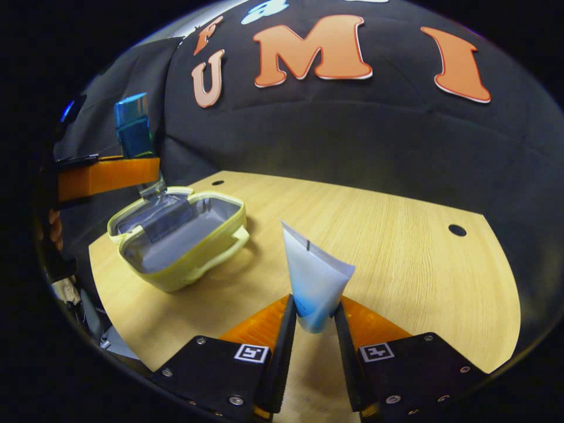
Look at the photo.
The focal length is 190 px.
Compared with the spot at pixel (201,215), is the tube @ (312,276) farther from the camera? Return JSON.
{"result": false}
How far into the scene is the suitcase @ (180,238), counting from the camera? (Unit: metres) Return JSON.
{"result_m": 0.41}
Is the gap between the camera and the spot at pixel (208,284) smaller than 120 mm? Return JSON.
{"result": false}
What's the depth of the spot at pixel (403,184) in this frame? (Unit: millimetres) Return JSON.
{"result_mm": 461}
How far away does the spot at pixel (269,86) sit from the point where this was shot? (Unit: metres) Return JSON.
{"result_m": 0.47}
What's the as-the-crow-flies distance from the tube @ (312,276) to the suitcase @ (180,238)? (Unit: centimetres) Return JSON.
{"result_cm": 41}
